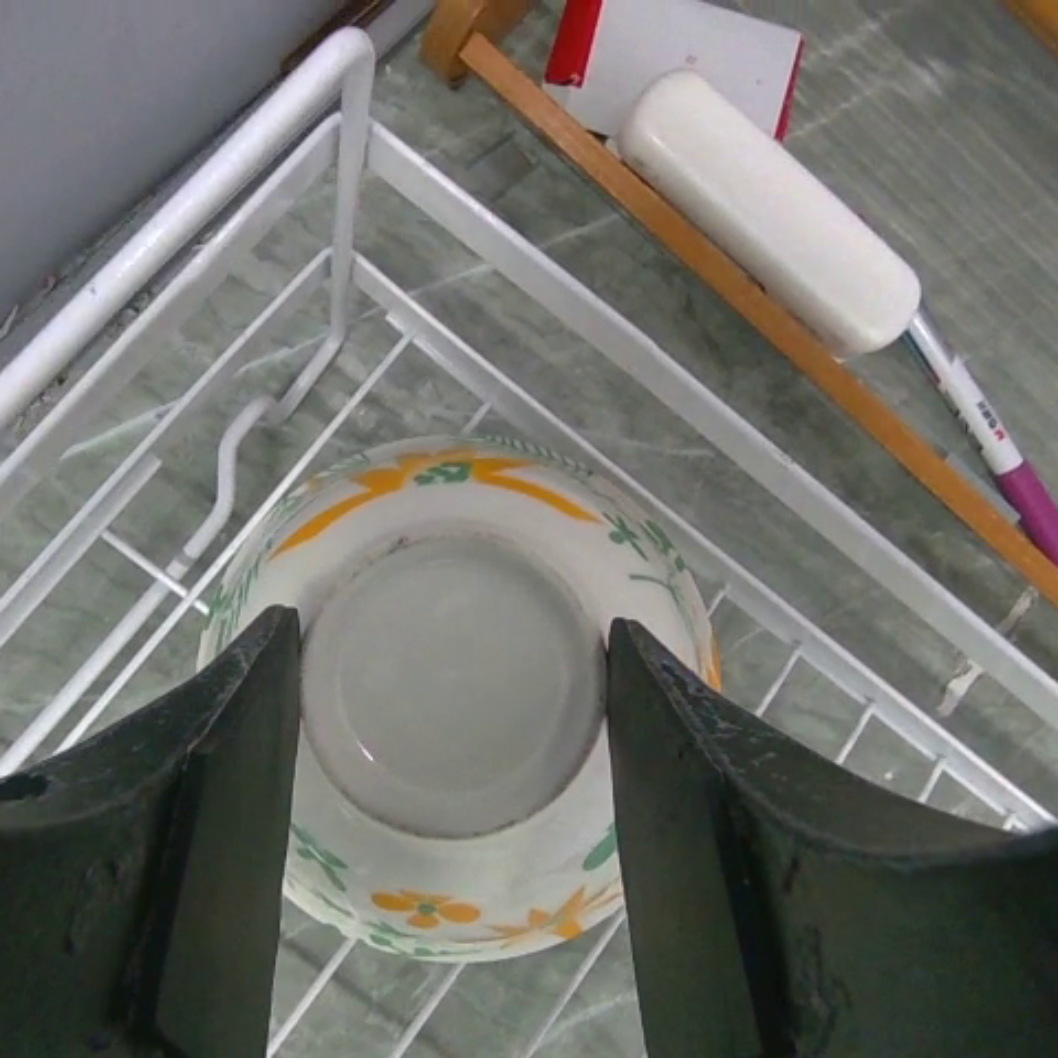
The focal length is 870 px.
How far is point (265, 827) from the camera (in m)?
0.110
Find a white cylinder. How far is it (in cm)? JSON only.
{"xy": [772, 210], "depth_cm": 24.8}
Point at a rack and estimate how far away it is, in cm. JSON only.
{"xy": [84, 303], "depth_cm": 11.4}
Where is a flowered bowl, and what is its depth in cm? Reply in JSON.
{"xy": [463, 763], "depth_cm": 14.4}
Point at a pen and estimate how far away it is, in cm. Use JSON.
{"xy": [1003, 455], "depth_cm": 28.8}
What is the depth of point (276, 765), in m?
0.115
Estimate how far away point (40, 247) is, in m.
0.251
